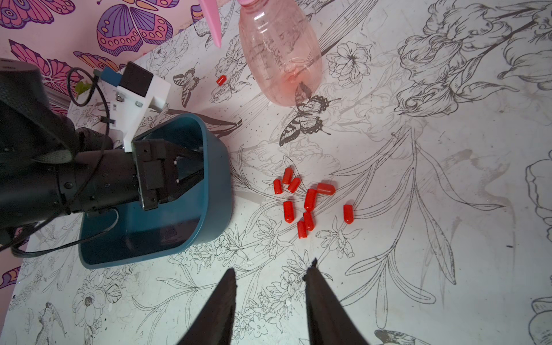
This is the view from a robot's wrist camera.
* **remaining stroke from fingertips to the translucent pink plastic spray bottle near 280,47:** 16.2 centimetres
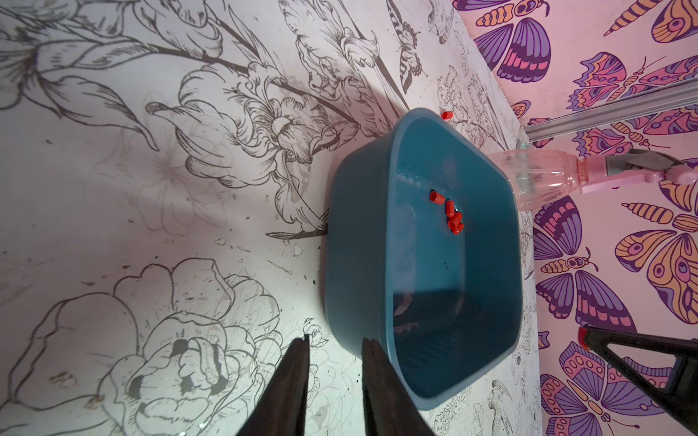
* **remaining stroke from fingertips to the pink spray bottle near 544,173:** 22.7 centimetres
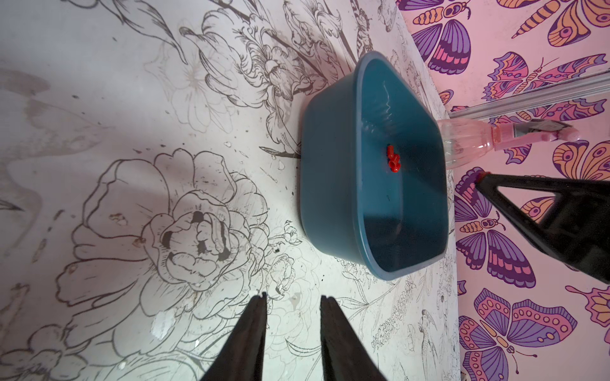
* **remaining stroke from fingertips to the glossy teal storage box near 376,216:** 16.6 centimetres
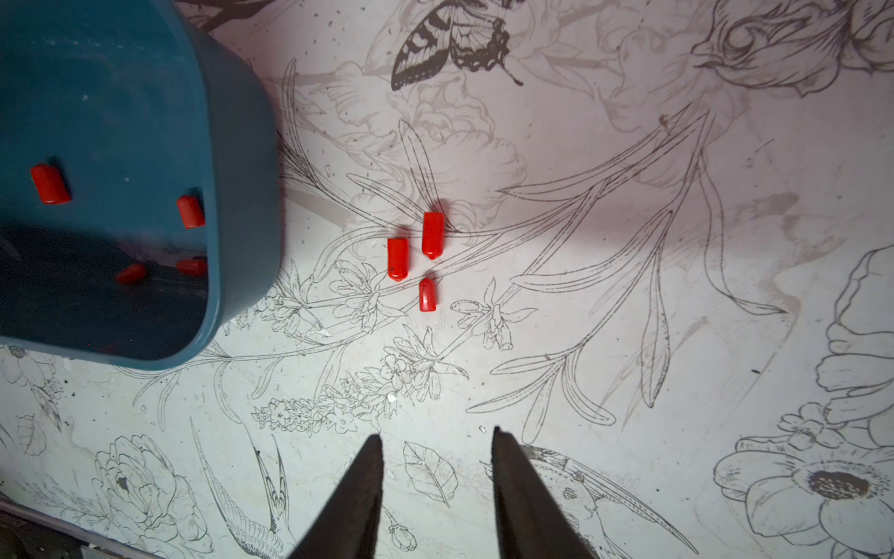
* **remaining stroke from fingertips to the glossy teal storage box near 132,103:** 16.4 centimetres
